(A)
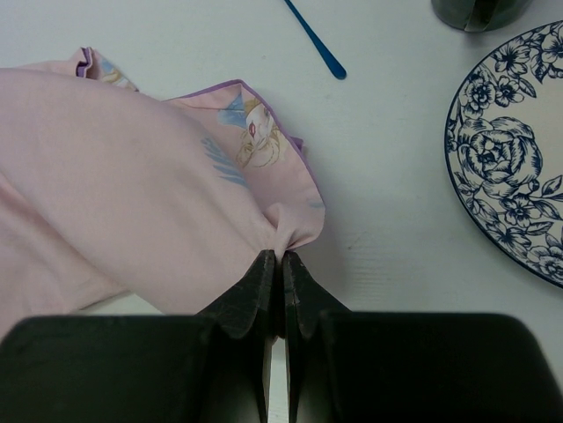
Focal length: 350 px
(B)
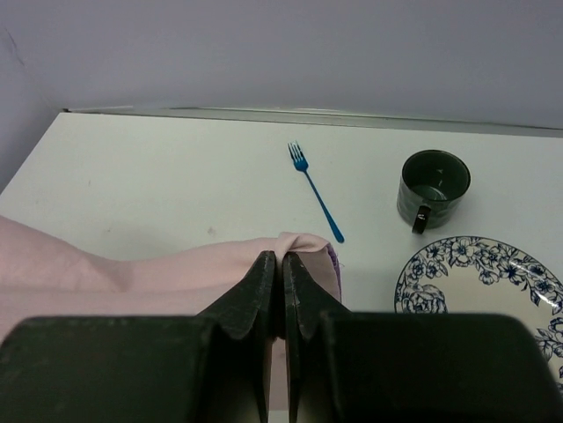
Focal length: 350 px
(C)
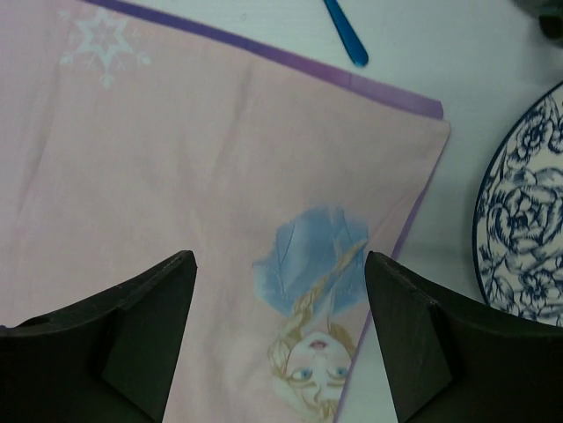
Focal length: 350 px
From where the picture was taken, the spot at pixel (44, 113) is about 25.7 cm away.
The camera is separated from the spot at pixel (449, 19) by 22.1 cm.
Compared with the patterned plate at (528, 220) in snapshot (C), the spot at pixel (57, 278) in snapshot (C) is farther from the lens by 4.9 cm.
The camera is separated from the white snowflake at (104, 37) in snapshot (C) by 24.9 cm.
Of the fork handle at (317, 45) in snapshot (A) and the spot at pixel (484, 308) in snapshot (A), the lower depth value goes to the spot at pixel (484, 308) in snapshot (A).
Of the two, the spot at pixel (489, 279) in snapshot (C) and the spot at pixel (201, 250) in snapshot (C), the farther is the spot at pixel (201, 250) in snapshot (C).
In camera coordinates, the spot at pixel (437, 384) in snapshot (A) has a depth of 3.0 cm.
